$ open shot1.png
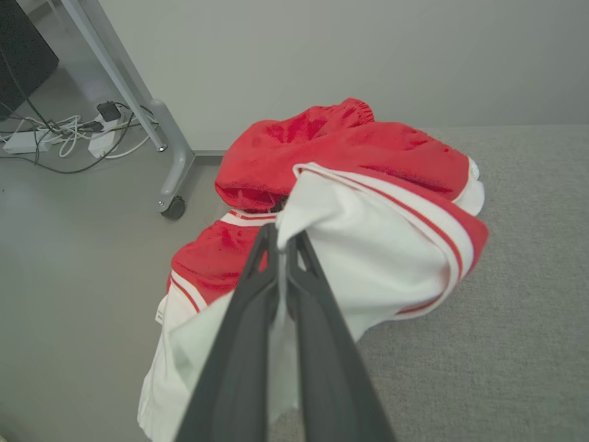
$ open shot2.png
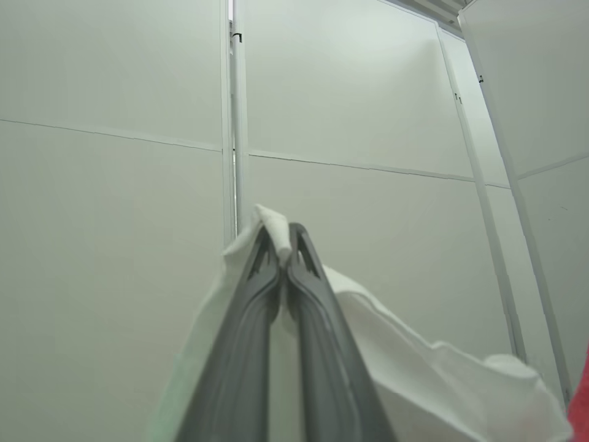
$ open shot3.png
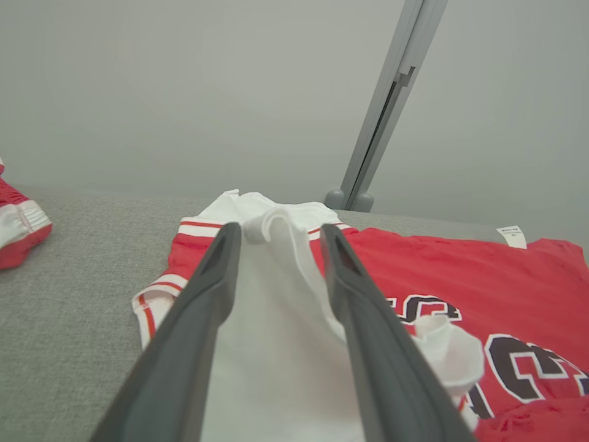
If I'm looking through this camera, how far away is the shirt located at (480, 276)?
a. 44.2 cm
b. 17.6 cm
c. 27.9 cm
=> c
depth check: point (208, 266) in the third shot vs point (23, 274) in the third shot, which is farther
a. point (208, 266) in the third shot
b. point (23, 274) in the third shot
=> b
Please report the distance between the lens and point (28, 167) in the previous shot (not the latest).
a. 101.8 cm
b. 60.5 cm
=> b
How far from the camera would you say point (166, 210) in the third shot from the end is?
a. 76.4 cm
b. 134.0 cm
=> a
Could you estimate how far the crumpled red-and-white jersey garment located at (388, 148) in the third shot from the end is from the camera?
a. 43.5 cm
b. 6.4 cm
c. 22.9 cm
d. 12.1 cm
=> c
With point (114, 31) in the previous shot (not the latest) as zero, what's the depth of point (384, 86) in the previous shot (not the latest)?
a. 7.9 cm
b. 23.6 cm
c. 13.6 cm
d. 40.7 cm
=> d
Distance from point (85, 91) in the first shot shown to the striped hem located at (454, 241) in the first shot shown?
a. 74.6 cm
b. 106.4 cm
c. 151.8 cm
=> c
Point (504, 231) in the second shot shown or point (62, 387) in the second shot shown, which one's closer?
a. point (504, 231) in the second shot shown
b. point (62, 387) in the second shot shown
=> b
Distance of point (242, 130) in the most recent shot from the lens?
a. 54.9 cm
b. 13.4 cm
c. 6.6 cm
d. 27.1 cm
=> a
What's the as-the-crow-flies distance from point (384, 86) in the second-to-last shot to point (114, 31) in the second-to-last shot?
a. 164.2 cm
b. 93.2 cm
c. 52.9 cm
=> b
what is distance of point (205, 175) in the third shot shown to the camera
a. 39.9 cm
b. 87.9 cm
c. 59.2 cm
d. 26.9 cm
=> c
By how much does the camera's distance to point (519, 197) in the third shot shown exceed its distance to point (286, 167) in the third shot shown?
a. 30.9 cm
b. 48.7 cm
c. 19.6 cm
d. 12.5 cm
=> d
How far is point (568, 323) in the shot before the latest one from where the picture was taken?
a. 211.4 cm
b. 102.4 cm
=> b
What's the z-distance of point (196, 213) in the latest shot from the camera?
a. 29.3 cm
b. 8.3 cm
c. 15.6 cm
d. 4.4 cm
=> a
